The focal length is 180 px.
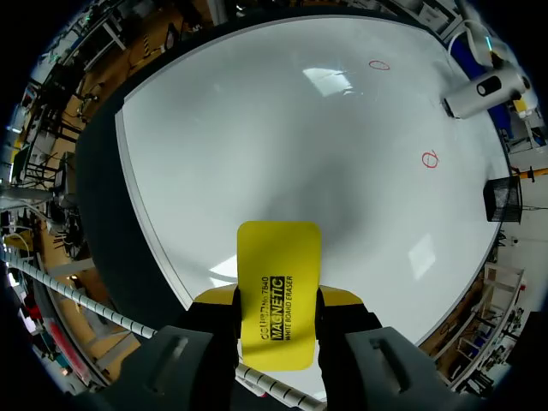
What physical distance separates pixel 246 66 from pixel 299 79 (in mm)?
69

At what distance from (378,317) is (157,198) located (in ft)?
0.95

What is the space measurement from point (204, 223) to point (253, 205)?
0.05 meters

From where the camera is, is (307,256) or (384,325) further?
(384,325)

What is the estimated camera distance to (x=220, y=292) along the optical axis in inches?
3.34

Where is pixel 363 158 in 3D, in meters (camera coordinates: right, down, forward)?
(0.089, -0.053, 0.168)

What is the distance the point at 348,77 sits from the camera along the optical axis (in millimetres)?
171

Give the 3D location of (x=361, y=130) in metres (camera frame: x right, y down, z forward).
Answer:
(0.091, -0.087, 0.169)

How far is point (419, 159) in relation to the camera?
0.560 ft

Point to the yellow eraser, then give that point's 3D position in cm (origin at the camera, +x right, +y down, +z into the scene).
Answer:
(279,265), at (0.1, 2.9, 9.1)

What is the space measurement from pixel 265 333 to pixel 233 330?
0.03 meters

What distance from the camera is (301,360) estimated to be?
0.08 meters

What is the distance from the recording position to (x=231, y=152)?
0.17 metres

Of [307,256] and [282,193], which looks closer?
[307,256]

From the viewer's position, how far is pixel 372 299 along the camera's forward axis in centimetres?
16.5

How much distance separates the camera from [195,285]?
162 millimetres

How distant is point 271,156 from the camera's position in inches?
6.55
